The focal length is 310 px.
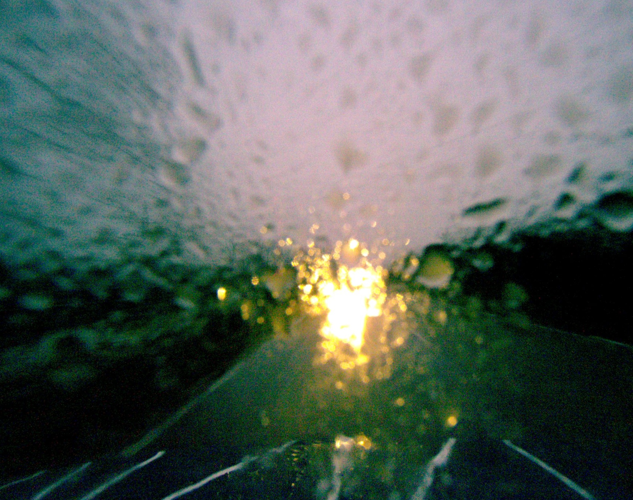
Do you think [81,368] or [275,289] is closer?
[81,368]

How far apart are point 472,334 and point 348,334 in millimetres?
3663

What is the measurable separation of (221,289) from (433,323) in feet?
39.9

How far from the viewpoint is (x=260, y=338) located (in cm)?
931

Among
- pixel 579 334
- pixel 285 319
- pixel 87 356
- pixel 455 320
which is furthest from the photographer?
pixel 87 356

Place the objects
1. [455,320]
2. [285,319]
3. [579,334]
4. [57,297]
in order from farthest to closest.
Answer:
[57,297], [285,319], [455,320], [579,334]

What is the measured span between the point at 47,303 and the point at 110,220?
535 inches

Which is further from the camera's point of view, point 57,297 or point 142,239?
point 57,297

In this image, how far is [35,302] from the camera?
22.2 m

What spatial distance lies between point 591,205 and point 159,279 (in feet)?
64.9

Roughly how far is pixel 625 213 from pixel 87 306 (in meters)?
34.4

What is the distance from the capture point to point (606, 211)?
13.0 m

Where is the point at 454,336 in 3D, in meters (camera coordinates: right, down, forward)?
(3.97, 2.47, 8.31)

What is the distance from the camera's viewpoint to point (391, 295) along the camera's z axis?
30.3 meters

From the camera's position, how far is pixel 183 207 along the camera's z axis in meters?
15.7

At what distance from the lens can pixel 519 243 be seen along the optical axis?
1878 centimetres

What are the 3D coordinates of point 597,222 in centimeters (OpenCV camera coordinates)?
(1271, -127, 1300)

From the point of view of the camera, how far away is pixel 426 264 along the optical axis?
147 feet

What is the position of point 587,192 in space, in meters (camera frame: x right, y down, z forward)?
(12.76, -2.68, 13.71)

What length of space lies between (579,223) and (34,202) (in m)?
20.2

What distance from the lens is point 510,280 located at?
19.3 meters

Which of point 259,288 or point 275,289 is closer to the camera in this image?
point 259,288

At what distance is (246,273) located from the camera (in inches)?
968
